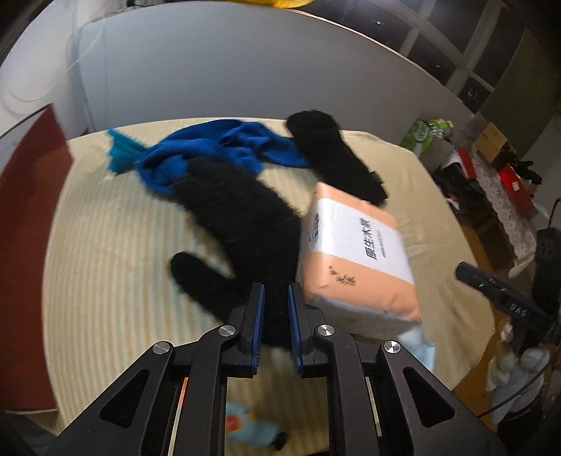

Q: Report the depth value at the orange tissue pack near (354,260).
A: Approximately 4.6 in.
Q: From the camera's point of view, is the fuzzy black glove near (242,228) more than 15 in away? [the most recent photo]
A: nope
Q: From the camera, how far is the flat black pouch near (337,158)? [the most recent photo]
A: The camera is 9.6 in from the flat black pouch near (337,158).
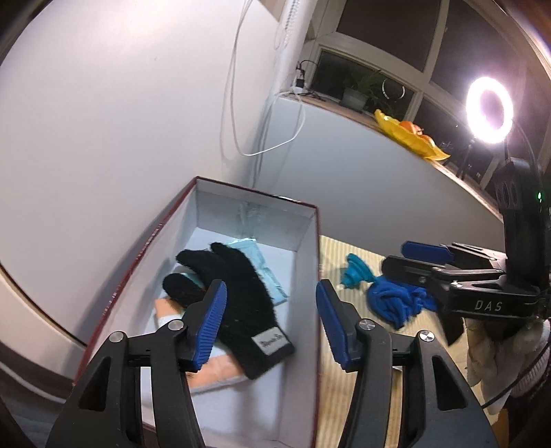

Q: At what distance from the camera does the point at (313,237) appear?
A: Roughly 10.8 in.
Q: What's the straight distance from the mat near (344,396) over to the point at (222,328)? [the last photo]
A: About 7.2 in, straight-line.
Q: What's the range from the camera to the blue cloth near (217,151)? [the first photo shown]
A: The camera is 7.7 in from the blue cloth near (217,151).
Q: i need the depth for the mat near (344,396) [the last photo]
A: Maybe 7.6 in.
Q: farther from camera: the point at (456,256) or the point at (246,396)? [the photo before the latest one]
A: It's the point at (456,256).
